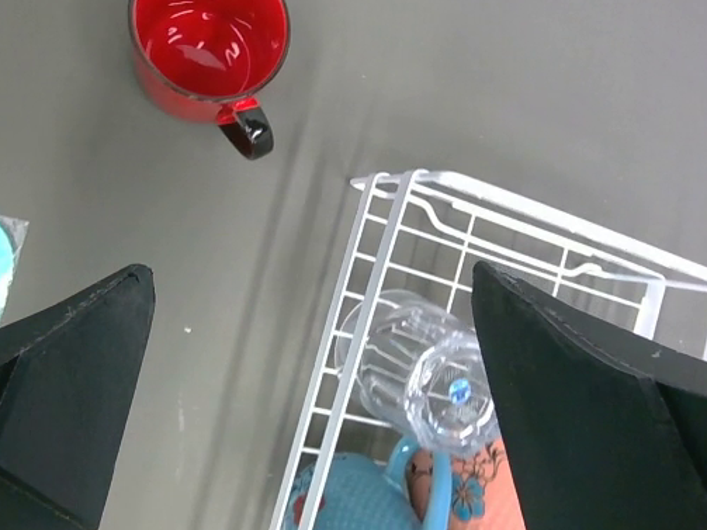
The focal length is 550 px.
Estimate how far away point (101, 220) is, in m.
0.36
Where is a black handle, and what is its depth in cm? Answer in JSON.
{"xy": [248, 128], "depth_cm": 31.4}
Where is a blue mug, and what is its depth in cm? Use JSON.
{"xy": [363, 508], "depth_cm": 31.1}
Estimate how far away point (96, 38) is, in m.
0.36
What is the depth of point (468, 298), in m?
0.44
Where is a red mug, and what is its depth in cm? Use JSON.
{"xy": [207, 11], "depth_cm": 37.0}
